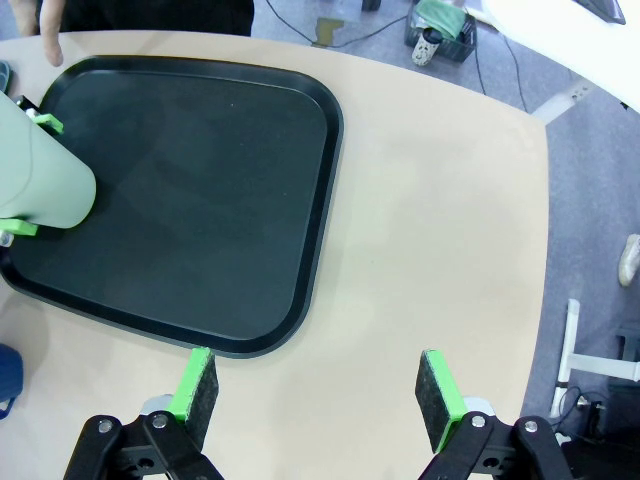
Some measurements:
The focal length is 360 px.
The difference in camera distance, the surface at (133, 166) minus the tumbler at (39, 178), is 4.3 in.
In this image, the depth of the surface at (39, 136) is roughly 7.5 in.
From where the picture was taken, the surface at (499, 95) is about 53.3 in away.
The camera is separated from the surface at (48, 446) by 10.3 in.
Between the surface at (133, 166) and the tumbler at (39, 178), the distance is 4.6 in.
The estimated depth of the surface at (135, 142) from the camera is 12.3 in.
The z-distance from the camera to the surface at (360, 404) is 11.8 in.
